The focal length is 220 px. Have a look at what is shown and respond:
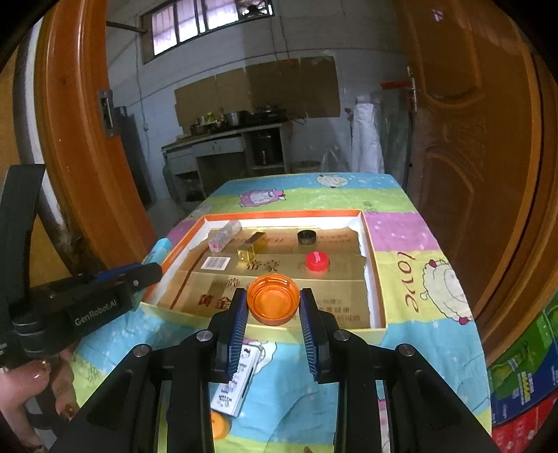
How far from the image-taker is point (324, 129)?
1.92m

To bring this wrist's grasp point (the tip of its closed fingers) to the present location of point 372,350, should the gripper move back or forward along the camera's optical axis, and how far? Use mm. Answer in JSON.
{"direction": "back", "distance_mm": 59}

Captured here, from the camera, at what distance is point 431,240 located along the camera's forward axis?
29.9 cm

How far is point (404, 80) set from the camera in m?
1.41

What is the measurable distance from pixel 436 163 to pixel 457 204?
0.24m

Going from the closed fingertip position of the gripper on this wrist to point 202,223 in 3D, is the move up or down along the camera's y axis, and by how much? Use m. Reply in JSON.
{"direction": "up", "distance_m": 0.067}

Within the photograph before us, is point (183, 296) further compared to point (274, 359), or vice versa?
point (183, 296)

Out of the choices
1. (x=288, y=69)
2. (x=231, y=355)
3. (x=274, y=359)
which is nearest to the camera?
(x=231, y=355)

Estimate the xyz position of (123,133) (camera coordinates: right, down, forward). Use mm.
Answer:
(-1976, -1361, 2043)

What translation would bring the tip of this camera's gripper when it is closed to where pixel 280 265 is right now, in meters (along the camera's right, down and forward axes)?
(0.007, 0.000, 0.169)

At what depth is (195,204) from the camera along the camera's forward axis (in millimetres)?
2168

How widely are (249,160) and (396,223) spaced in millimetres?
1643

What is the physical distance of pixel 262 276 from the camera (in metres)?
0.12

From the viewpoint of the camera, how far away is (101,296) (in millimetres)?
87

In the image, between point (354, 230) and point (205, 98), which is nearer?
point (354, 230)

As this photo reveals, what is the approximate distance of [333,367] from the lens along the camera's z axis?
2.66 inches

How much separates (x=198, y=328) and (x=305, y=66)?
2.27 m

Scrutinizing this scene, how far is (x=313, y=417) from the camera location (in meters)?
0.13

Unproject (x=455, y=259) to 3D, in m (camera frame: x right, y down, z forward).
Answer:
(0.620, 0.073, 0.545)

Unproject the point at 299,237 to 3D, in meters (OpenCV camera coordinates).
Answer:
(0.039, -0.001, 0.338)

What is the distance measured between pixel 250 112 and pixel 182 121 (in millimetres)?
854

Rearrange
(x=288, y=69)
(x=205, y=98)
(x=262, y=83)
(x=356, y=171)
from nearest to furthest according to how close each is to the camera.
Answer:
(x=356, y=171) → (x=288, y=69) → (x=262, y=83) → (x=205, y=98)

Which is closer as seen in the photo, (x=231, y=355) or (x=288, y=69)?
(x=231, y=355)

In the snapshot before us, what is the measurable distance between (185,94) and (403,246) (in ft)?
8.63

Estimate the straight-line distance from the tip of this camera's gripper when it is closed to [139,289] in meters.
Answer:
0.12

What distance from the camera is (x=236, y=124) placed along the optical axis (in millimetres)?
1671

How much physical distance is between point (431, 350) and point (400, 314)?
0.06 meters
